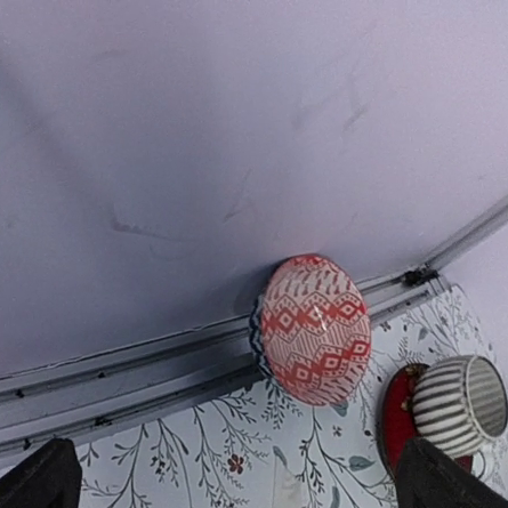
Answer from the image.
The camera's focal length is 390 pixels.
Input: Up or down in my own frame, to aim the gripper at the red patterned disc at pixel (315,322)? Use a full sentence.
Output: In the tool frame, pointing straight at the red patterned disc at pixel (315,322) requires the gripper to move down.
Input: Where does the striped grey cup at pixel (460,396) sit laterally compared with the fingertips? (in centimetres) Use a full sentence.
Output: The sideways correction needed to align the end effector with the striped grey cup at pixel (460,396) is 19.5 centimetres right.
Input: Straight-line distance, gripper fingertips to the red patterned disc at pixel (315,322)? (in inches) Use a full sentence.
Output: The distance from the fingertips to the red patterned disc at pixel (315,322) is 10.2 inches.
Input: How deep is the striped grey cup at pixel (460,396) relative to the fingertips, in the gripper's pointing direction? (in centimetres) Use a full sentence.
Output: Along the gripper's pointing direction, the striped grey cup at pixel (460,396) lies ahead of the fingertips by 15.3 centimetres.
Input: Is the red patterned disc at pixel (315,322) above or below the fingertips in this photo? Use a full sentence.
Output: The red patterned disc at pixel (315,322) appears above the fingertips in the photo.
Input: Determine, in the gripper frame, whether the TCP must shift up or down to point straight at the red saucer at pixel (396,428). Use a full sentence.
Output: In gripper coordinates, pointing straight at the red saucer at pixel (396,428) requires the gripper to move down.
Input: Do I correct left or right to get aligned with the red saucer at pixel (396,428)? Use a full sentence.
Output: Aligning the TCP with the red saucer at pixel (396,428) requires a shift to the right.
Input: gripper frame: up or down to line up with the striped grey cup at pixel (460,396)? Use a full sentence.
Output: In the gripper frame, the vertical direction toward the striped grey cup at pixel (460,396) is down.
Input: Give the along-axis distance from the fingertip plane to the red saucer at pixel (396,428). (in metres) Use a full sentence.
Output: The forward offset of the red saucer at pixel (396,428) from the gripper's fingertips along the approach axis is 0.163 metres.
